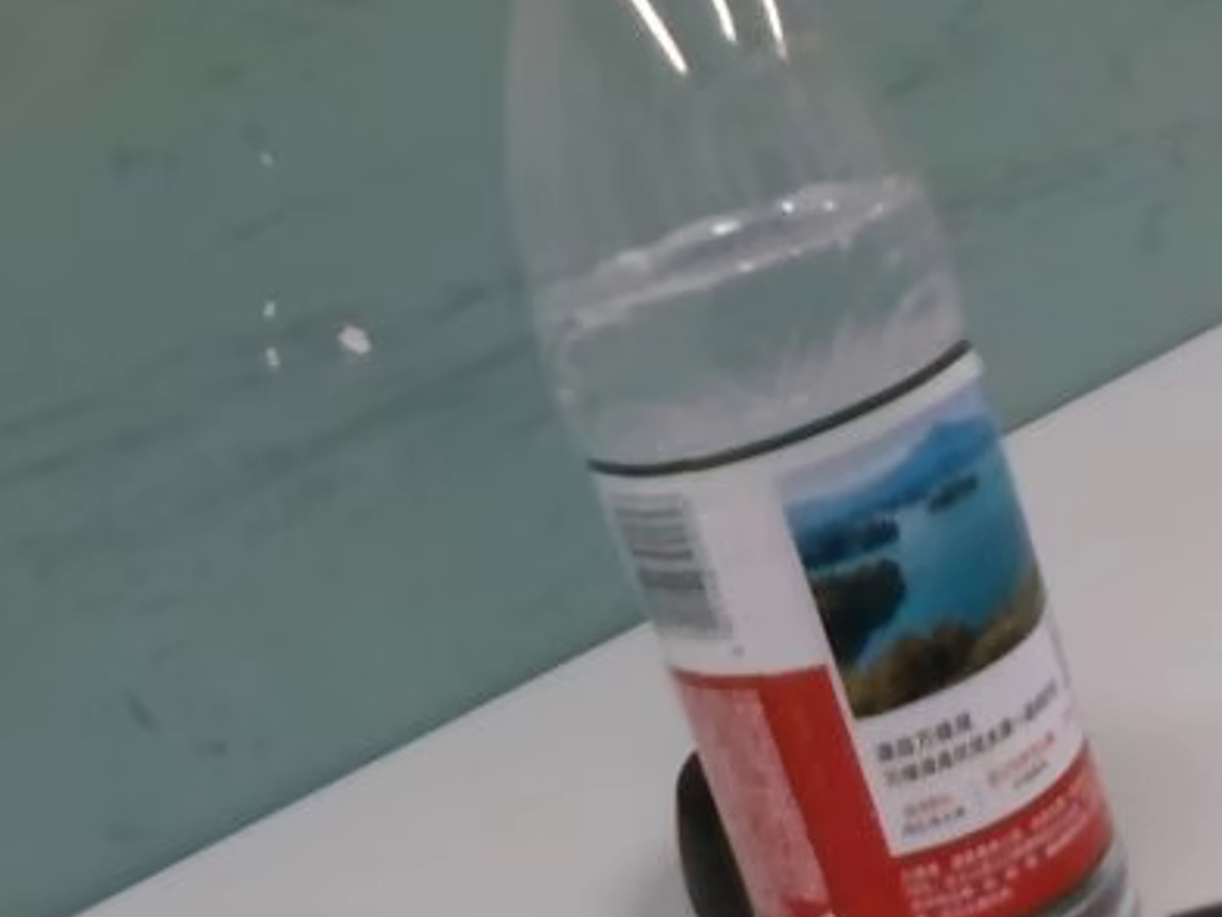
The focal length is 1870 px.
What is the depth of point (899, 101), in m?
0.621
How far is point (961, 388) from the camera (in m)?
0.281
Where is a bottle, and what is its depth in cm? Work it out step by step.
Pixel: (762, 363)
Edges: (626, 564), (1003, 454)
Apparent span = √((1003 - 626)² + (564 - 454)²) = 393 px
Physical span ≈ 6.0 cm
Depth = focal length · physical span / apparent span = 1870 · 6.0 / 393 = 28.5 cm
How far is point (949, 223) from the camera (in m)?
0.637
